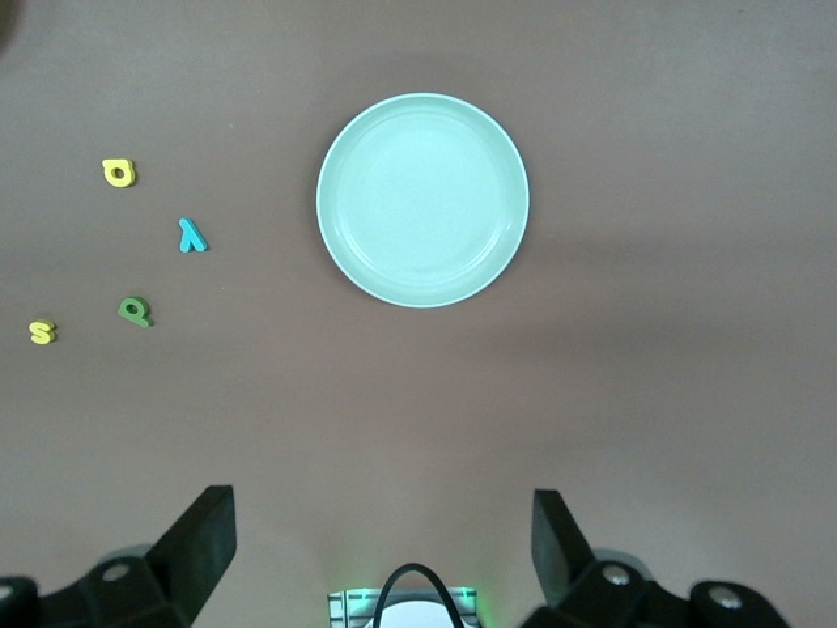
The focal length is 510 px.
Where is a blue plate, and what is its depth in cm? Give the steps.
Location: (423, 189)
Opposite edges: (422, 93), (422, 306)
Size in the image = 306 - 93 = 213 px
Physical size: about 19.8 cm
Distance = focal length * physical size / size in the image = 510 * 19.8 / 213 = 47.4 cm
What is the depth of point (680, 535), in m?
0.66
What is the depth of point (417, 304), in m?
0.51
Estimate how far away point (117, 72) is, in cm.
44.7
